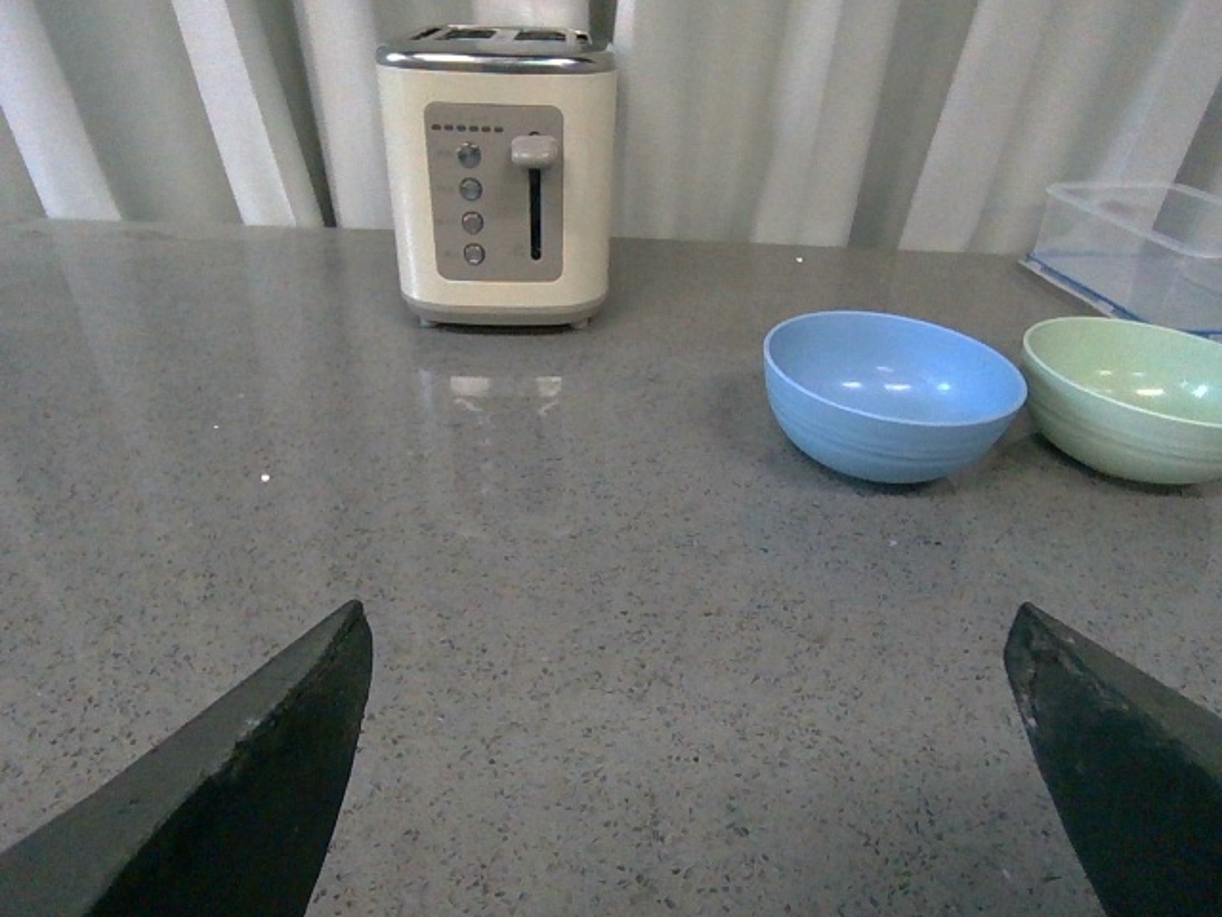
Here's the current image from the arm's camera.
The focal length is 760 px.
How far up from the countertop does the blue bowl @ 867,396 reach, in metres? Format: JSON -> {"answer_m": 0.058}
